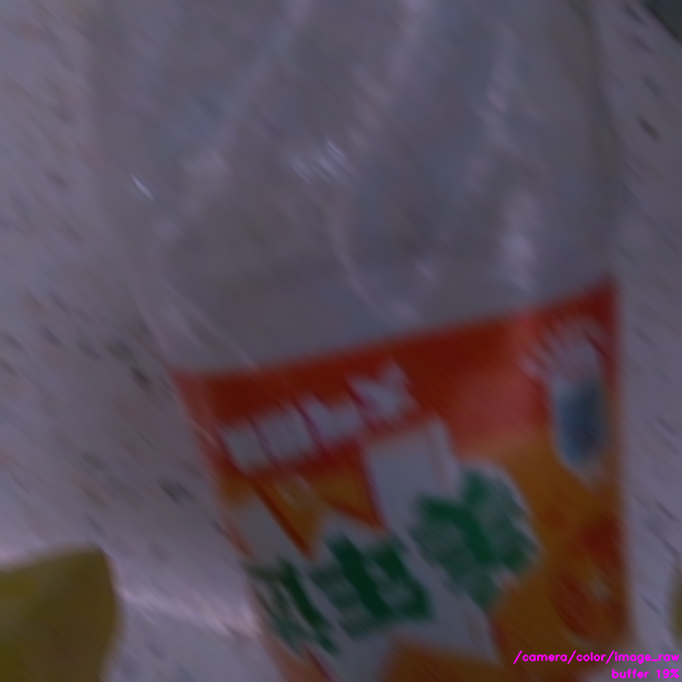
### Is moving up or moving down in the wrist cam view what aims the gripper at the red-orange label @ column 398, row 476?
up

